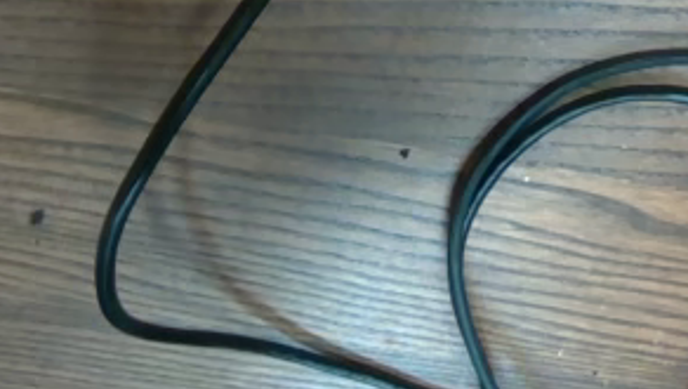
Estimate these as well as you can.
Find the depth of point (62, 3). 21 centimetres
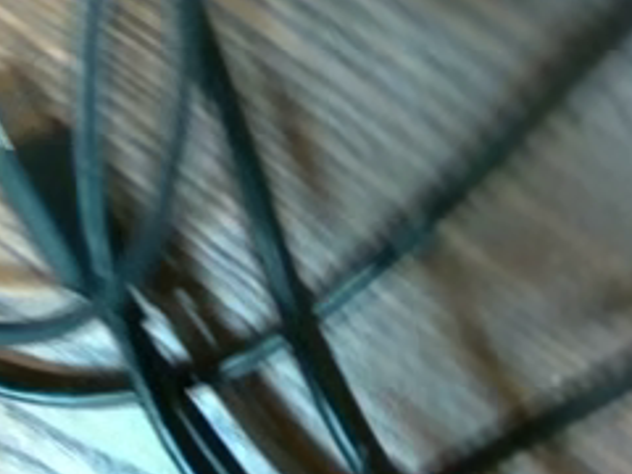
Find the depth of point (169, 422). 14 centimetres
